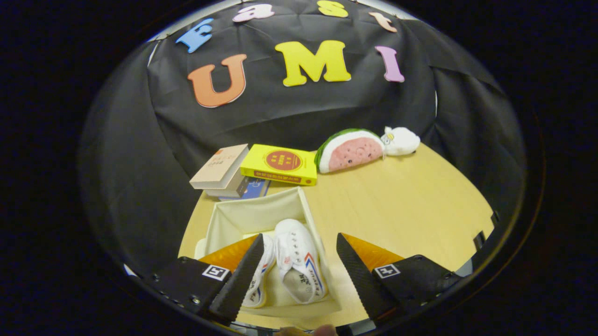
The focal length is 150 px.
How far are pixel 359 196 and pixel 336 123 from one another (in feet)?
1.60

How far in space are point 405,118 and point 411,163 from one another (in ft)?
1.51

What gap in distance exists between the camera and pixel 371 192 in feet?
1.50

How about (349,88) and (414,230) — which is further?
(349,88)

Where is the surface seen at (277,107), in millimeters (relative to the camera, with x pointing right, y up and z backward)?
(-128, 356, -672)

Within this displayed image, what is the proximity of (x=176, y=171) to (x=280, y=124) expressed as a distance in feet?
2.23

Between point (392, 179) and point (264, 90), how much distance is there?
721mm

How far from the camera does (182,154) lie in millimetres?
681

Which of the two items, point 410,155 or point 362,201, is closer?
point 362,201

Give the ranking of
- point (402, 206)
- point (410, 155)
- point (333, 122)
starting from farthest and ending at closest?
point (333, 122), point (410, 155), point (402, 206)

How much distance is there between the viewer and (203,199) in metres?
0.54

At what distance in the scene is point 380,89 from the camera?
651 mm

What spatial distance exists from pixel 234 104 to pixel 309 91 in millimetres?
382

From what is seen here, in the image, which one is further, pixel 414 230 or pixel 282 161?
pixel 282 161

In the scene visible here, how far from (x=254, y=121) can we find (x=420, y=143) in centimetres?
94.4

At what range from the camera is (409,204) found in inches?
14.43

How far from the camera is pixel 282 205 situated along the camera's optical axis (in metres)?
0.29

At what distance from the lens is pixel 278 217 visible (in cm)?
31.4

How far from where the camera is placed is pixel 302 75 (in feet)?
1.95

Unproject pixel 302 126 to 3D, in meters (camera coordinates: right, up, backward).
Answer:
(-0.004, 0.256, -0.743)

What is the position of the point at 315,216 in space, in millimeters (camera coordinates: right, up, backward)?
(35, -153, -414)

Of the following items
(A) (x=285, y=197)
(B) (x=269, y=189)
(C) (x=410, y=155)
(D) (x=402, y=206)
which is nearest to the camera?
(A) (x=285, y=197)

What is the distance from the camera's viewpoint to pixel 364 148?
1.704 ft
